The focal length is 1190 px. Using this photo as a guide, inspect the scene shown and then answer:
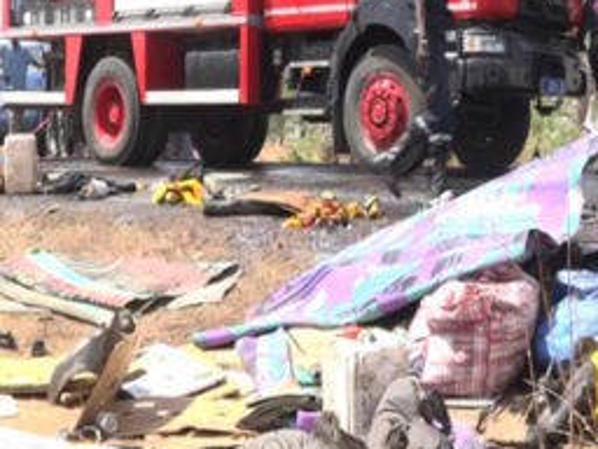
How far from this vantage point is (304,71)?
1031cm

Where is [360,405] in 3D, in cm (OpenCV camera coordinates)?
(22, 64, 423)

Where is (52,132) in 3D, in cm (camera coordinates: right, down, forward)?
(-359, -136, 1759)

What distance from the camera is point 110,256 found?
773 cm

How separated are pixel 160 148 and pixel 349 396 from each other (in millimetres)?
8246

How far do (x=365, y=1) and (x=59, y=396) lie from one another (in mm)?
5147

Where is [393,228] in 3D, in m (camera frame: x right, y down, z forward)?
(0.49, 0.02, 6.15)

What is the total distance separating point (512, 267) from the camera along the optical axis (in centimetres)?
510

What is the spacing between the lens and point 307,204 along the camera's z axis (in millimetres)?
7460

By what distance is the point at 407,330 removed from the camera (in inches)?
208

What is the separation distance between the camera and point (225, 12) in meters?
10.7

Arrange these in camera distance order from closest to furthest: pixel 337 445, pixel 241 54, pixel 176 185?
pixel 337 445 → pixel 176 185 → pixel 241 54

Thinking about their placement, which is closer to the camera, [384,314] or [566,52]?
[384,314]

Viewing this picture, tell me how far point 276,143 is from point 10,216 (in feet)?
55.1

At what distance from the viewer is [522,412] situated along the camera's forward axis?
185 inches

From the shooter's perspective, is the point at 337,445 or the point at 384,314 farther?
the point at 384,314

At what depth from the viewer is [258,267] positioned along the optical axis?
6.93m

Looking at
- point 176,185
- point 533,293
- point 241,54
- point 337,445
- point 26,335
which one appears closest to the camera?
point 337,445

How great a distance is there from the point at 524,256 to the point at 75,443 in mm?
1979

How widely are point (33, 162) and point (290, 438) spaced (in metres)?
6.66

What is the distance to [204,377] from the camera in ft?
17.3

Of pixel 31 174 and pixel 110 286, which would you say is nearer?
pixel 110 286

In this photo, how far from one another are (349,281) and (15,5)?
871cm
